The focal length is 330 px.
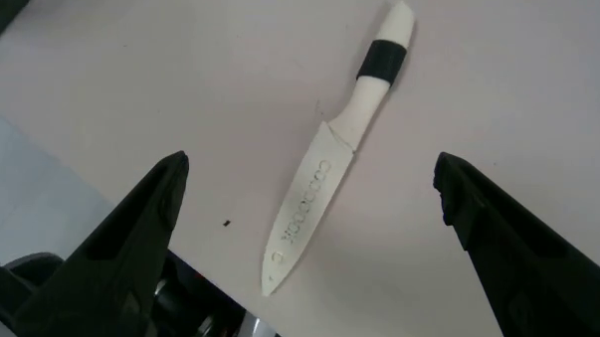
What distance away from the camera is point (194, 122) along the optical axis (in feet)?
0.66

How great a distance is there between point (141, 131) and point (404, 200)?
166mm

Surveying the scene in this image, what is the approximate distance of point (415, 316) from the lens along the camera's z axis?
18.5 centimetres

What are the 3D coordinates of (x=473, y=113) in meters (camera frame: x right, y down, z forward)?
(0.097, -0.031, 0.186)

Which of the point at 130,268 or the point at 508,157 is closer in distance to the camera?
the point at 130,268

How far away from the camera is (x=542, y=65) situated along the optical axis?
184mm

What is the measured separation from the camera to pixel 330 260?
0.19 meters

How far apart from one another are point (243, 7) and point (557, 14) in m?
0.18

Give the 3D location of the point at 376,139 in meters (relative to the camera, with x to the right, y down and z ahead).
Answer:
(0.044, -0.017, 0.190)

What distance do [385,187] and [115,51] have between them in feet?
0.63

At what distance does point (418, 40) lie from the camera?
0.623 feet

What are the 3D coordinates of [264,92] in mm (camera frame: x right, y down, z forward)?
(-22, -46, 196)

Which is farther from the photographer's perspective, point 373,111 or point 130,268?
point 373,111

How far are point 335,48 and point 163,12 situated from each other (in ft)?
0.37

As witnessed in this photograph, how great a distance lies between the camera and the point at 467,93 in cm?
18.6

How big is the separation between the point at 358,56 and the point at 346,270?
12.6cm

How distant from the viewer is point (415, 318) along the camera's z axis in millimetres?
185

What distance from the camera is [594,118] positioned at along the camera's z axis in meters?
0.18

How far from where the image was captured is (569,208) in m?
0.18

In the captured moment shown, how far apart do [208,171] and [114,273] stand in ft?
0.44

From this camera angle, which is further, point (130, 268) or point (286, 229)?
point (286, 229)
